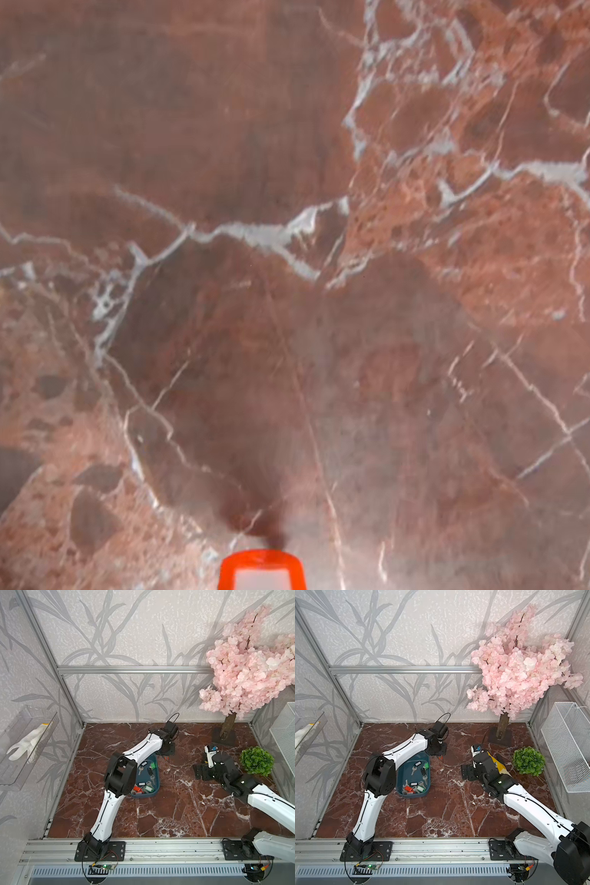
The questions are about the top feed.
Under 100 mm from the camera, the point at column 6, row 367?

No

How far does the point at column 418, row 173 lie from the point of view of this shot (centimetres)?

15.6 cm

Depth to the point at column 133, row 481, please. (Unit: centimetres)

14.2 cm

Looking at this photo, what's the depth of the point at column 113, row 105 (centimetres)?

14.5 cm

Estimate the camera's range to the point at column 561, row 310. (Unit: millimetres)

161 mm

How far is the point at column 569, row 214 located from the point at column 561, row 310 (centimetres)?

2.6 cm

